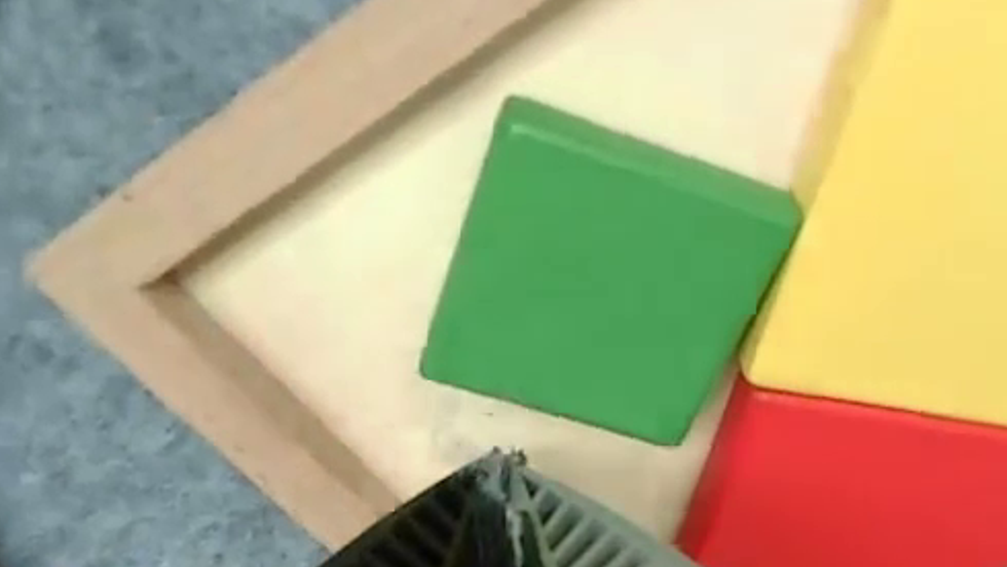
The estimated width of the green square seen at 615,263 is 3.5 centimeters.
